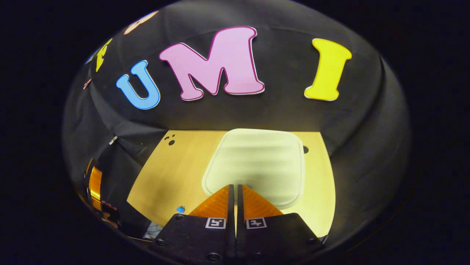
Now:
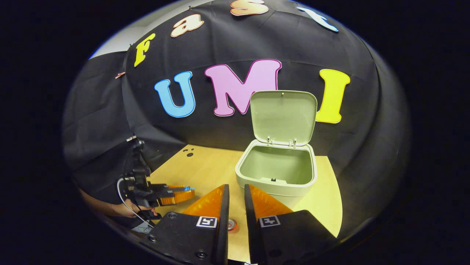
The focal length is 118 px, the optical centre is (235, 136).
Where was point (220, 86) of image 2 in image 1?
[180, 68]
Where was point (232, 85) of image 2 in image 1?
[194, 65]
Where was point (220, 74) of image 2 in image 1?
[177, 54]
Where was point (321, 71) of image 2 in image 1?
[313, 40]
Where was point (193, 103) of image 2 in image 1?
[157, 91]
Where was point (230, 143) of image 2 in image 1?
[210, 124]
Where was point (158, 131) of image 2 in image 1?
[136, 125]
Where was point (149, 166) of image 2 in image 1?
[138, 162]
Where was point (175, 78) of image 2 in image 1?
[132, 71]
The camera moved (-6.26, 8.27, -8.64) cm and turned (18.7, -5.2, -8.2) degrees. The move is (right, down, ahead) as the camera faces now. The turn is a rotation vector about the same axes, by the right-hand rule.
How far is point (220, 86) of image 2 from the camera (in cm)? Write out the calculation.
Same point in image 1: (180, 68)
Lens distortion: too large to triangulate
Depth ≈ 51.3 cm
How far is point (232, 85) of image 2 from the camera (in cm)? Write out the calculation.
Same point in image 1: (194, 65)
Lens distortion: too large to triangulate
Depth ≈ 49.6 cm
